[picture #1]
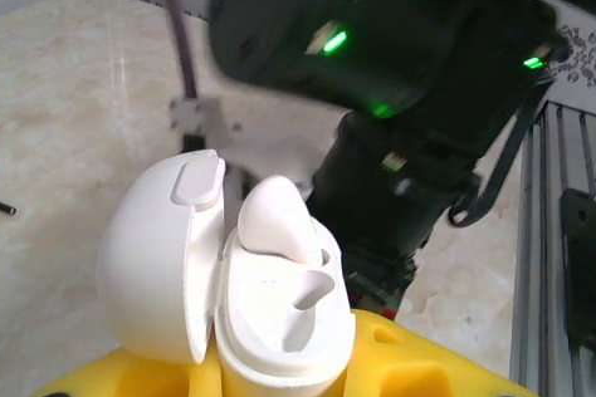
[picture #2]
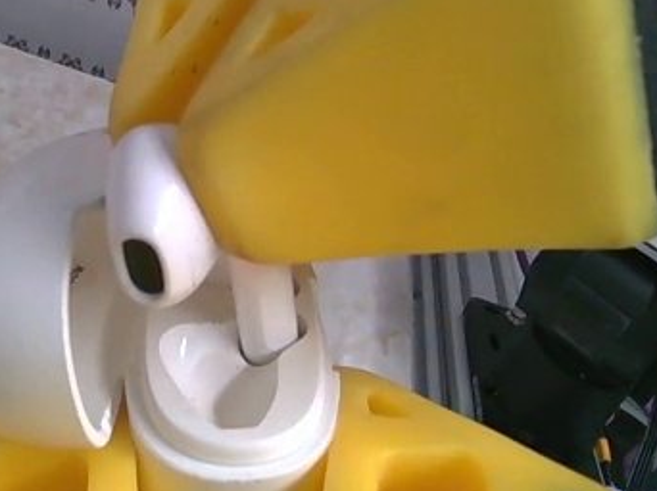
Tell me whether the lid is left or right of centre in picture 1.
Left.
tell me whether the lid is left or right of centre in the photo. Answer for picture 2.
Left.
